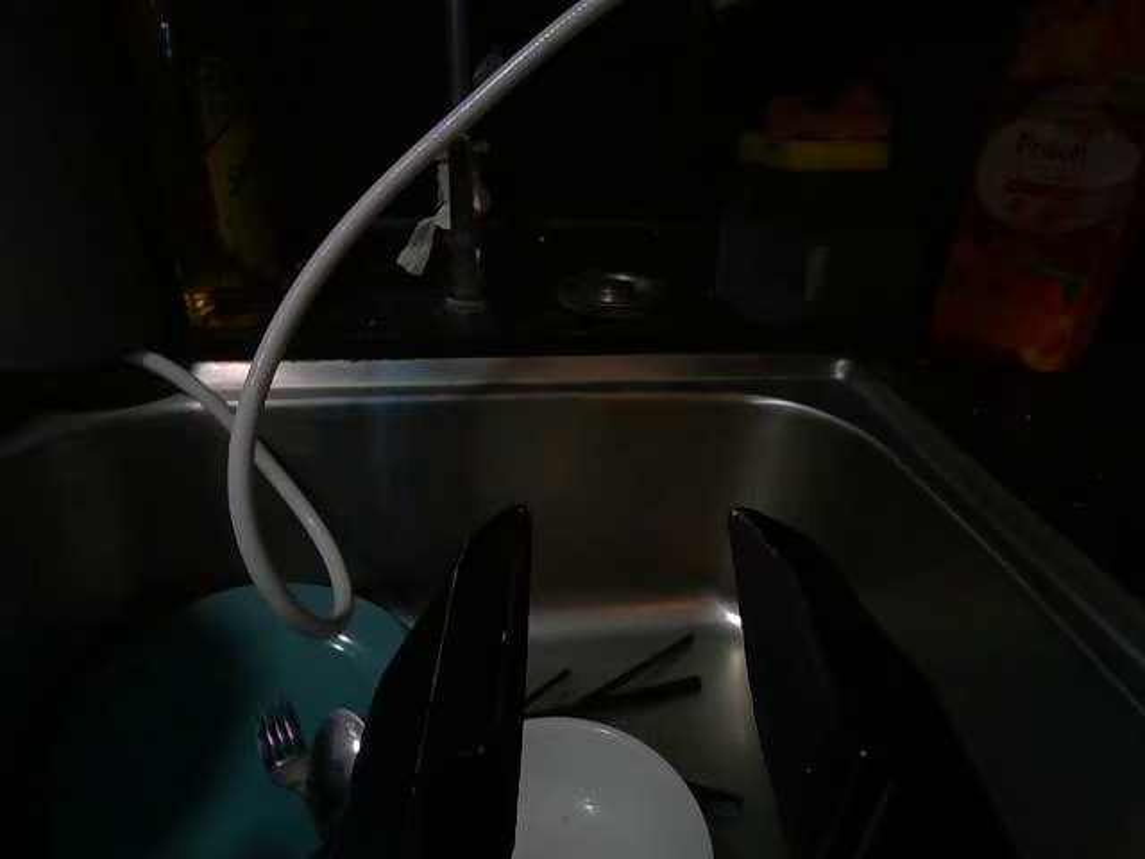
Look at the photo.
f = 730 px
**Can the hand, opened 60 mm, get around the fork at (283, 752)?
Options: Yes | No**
Yes

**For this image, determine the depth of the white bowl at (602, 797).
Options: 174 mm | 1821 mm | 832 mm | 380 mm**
380 mm

